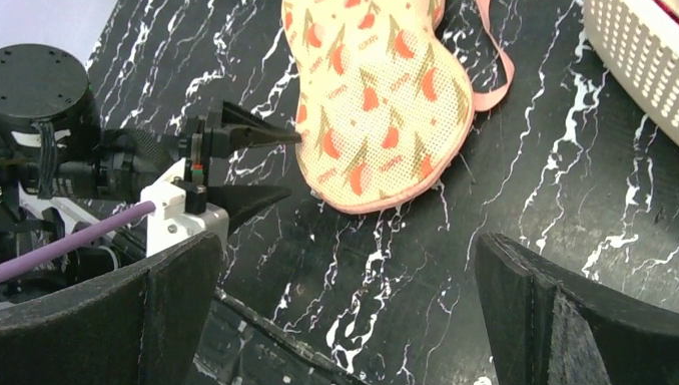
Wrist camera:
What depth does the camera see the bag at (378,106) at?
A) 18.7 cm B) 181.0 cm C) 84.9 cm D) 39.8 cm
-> D
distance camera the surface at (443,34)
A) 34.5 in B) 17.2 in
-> B
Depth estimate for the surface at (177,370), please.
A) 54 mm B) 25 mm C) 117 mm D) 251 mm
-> C
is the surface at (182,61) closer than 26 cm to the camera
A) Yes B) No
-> B
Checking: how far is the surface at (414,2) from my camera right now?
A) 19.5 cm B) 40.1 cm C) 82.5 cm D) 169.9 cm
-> B
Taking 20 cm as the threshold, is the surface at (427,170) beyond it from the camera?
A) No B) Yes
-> B
